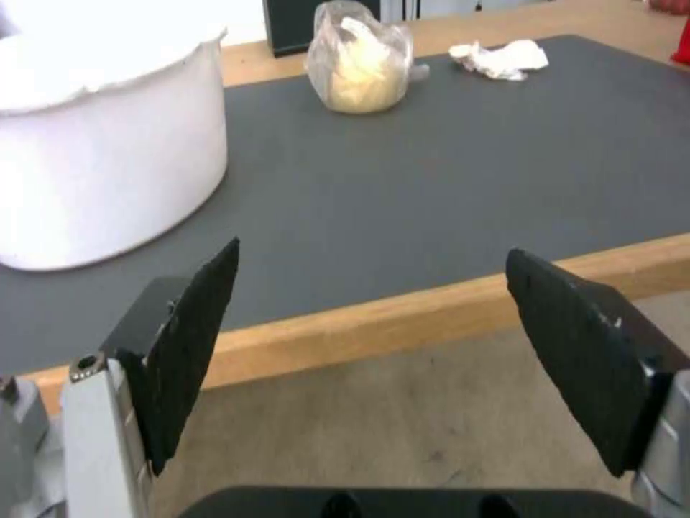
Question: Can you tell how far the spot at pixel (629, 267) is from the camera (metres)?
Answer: Somewhere near 0.205 m.

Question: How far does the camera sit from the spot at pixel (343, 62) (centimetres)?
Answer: Roughly 36.0 cm.

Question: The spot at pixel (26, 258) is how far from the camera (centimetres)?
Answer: Estimated at 22.9 cm.

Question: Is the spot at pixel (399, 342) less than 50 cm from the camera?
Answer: yes

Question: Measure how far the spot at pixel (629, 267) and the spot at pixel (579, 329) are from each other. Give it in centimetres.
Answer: Straight line: 16.1 cm.

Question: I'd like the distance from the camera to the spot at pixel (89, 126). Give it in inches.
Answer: Its depth is about 7.8 in.

